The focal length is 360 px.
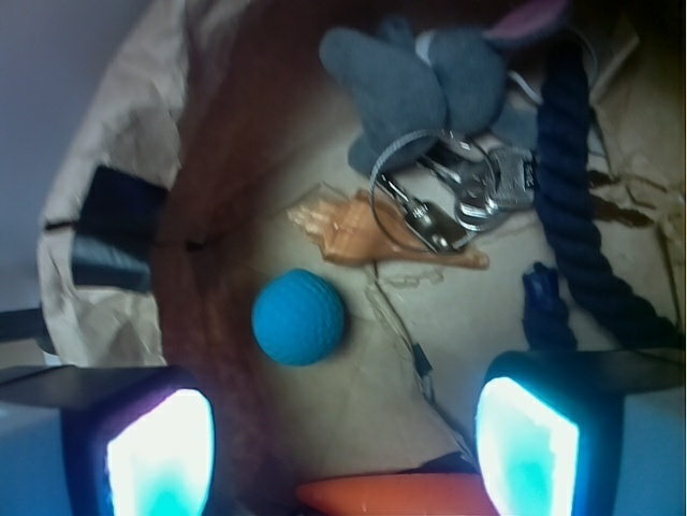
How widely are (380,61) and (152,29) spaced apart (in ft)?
0.237

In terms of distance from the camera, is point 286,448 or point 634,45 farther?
point 286,448

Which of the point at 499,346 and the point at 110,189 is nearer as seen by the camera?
the point at 110,189

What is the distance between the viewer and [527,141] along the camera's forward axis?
0.127m

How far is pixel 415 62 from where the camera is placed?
0.119 metres

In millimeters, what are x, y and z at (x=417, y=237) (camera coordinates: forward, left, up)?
(148, -38, 11)

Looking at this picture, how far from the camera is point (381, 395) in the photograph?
0.162m

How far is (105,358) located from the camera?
0.378 feet

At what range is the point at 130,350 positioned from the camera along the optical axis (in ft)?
0.389

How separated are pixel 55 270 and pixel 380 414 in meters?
0.141

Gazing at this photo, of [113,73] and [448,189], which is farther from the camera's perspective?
[448,189]

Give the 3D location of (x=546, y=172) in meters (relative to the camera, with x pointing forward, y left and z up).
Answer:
(0.121, -0.078, 0.032)

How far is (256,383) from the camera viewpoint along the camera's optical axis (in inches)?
7.35

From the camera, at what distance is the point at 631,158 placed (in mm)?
117

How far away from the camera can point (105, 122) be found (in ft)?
0.313

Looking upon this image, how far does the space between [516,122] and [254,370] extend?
0.541 ft

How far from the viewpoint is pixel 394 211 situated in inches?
5.77

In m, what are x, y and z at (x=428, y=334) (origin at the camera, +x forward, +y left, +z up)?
(0.154, -0.045, -0.031)

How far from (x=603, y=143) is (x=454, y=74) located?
0.059 metres

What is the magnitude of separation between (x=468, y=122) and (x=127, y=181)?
0.117 m

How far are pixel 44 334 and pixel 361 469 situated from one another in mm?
226
